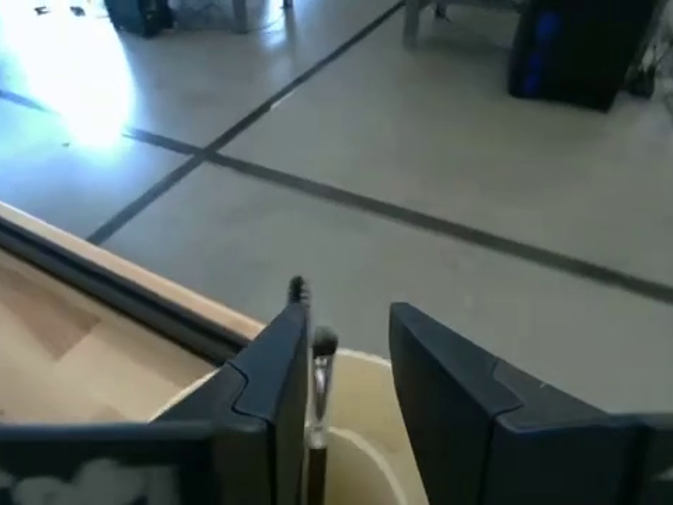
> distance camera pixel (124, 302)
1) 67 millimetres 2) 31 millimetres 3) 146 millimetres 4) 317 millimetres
4
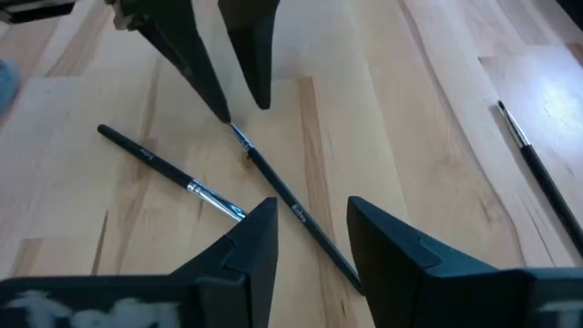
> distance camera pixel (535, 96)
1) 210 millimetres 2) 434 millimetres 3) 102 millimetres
1
